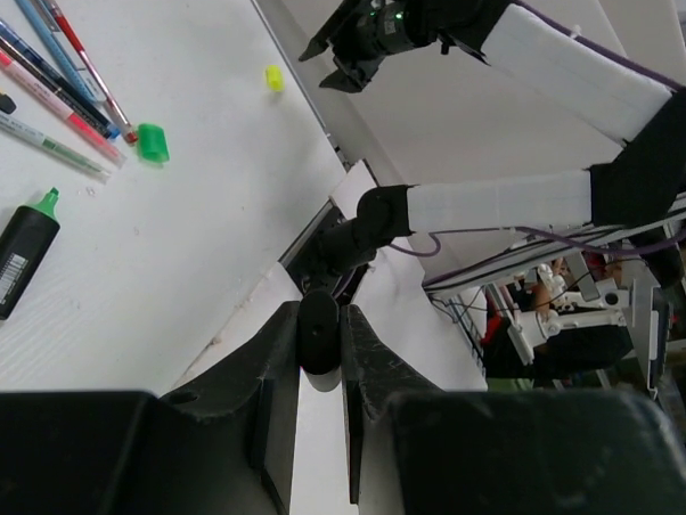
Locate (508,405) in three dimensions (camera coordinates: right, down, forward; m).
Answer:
(0.013, 0.011, 0.034)

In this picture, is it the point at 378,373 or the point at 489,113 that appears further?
the point at 489,113

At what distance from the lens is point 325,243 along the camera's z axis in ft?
1.951

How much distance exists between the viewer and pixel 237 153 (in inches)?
21.13

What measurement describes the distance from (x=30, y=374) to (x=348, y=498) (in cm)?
35.6

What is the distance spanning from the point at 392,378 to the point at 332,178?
67.3 centimetres

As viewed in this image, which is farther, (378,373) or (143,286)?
(143,286)

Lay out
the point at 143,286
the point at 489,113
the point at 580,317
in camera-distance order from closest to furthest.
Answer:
the point at 143,286 → the point at 489,113 → the point at 580,317

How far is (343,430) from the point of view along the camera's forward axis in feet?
1.725

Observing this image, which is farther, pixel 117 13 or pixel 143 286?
pixel 117 13

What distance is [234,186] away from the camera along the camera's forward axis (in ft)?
1.670

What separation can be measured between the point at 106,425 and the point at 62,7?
0.479 meters

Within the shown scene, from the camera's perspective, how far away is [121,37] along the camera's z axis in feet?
1.423

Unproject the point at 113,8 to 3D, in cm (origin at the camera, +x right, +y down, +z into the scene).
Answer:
(-22.8, -24.7, 43.8)

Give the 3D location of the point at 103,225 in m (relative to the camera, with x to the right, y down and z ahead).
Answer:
(-0.191, -0.026, 0.350)

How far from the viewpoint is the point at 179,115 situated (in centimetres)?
46.8

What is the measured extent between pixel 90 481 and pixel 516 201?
19.65 inches

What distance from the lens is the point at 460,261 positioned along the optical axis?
35.87 inches

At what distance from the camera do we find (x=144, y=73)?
1.458ft

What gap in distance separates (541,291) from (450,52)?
104.3 cm

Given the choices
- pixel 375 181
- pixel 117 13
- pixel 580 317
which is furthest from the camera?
pixel 580 317

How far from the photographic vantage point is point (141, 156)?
0.407 metres

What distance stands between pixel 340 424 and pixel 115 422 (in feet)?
1.718
